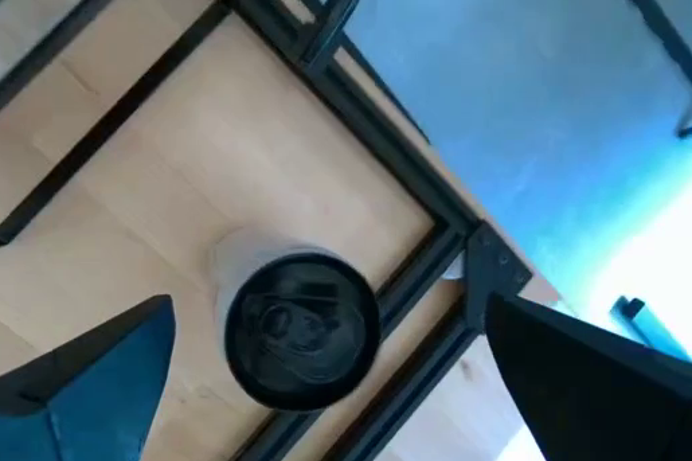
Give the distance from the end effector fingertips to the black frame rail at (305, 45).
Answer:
22.2 cm
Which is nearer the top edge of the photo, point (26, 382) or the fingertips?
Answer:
the fingertips
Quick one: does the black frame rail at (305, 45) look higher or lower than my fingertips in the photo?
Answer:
higher
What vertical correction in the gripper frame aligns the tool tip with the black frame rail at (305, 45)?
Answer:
7.6 cm up
